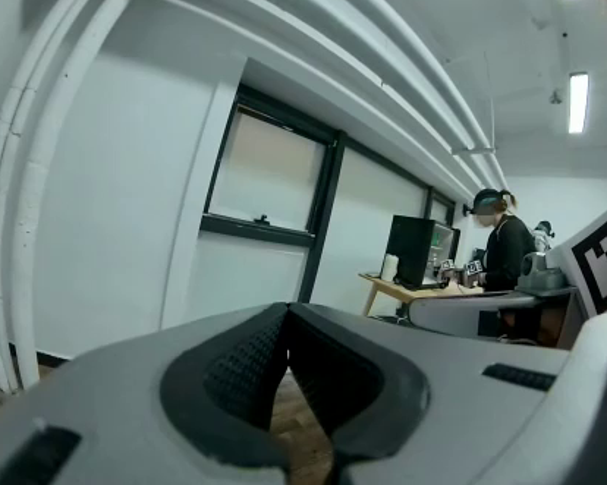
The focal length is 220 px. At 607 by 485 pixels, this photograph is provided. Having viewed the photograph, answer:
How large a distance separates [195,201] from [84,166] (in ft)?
1.670

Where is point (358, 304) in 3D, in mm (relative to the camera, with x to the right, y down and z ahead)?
(555, 632, 2257)

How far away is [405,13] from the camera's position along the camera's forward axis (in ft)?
4.301

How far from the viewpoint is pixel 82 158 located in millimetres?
595

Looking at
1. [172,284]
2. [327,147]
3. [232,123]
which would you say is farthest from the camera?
[327,147]

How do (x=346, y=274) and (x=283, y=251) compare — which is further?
(x=346, y=274)

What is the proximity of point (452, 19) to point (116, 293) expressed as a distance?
3402mm

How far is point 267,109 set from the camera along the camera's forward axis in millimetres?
1243

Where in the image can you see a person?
(502, 245)

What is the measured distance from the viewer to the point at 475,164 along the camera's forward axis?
205.2 cm

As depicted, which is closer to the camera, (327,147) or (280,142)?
(280,142)

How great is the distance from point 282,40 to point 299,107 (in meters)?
0.482

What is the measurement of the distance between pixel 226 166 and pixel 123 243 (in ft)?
2.446

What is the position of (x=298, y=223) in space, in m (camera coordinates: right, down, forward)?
(-0.038, -0.142, 1.659)

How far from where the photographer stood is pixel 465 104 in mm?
1168

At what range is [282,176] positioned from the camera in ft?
4.884

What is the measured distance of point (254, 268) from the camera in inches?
59.69

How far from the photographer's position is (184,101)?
0.763m
